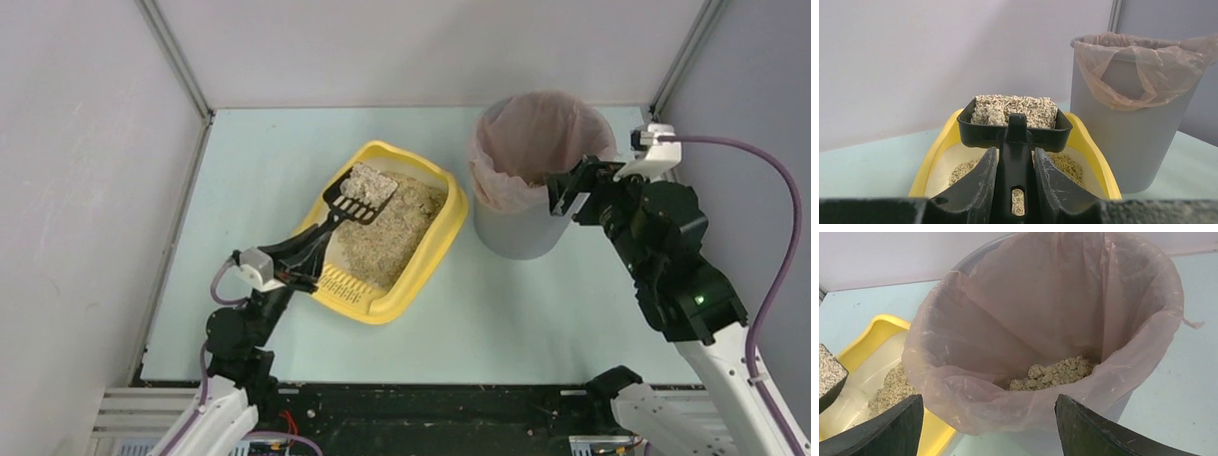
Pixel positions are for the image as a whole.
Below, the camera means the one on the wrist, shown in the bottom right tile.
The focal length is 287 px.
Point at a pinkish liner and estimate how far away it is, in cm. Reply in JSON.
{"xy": [1046, 288], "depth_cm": 38.9}
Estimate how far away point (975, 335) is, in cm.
37.4
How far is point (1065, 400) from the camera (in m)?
0.135
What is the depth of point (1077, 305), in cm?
40.3
